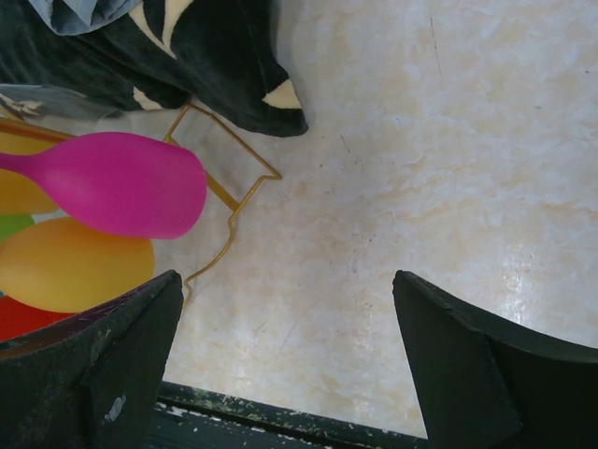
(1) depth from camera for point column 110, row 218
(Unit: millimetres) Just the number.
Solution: 254
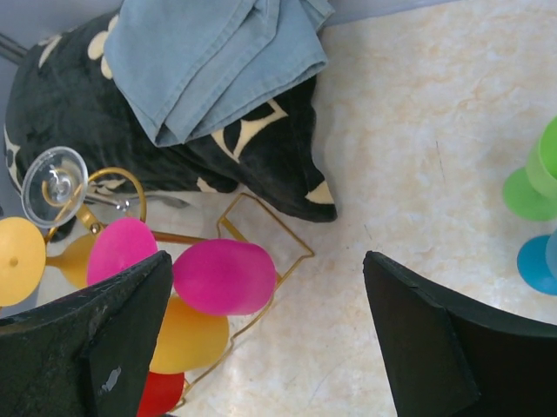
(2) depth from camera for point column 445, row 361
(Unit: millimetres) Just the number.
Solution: 81
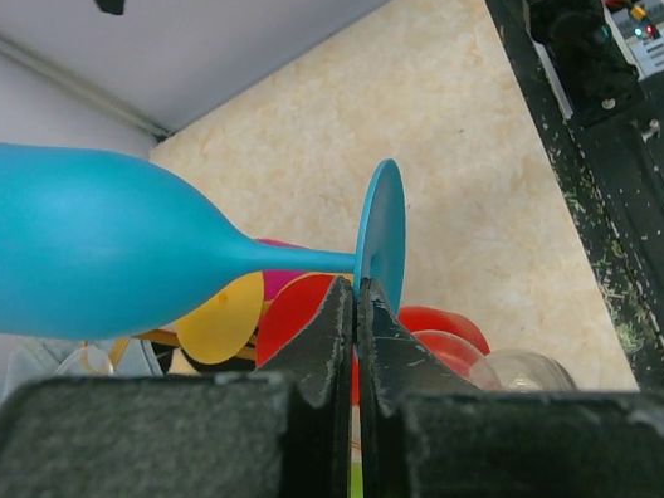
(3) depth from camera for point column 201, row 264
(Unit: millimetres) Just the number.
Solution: 148
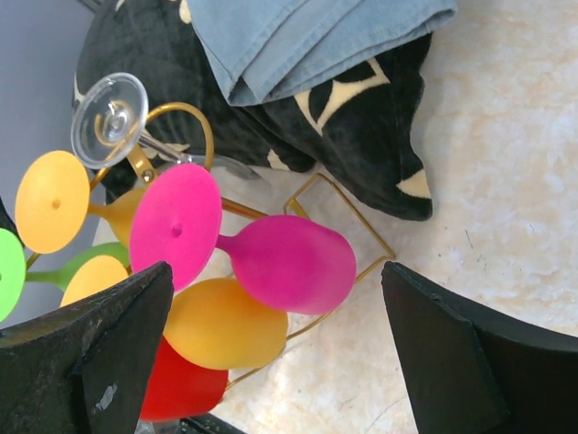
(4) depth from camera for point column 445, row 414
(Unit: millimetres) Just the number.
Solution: 93
